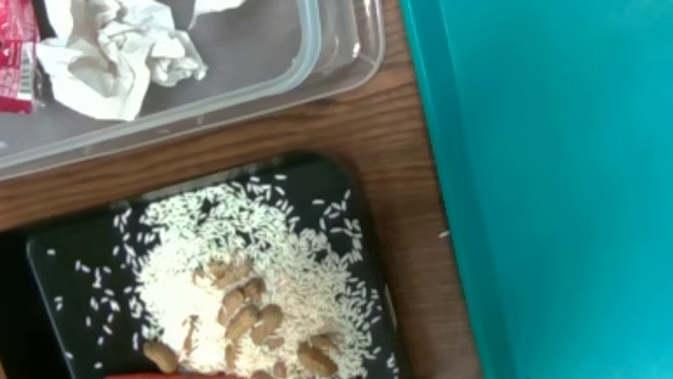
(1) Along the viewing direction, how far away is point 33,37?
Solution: 33.3 centimeters
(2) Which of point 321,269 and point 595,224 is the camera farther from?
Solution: point 321,269
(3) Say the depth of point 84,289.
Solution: 38.0 centimeters
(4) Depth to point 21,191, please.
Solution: 38.7 centimeters
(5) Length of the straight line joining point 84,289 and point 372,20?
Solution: 26.0 centimeters
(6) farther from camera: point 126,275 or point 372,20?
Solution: point 126,275
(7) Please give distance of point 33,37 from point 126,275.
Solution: 15.3 centimeters
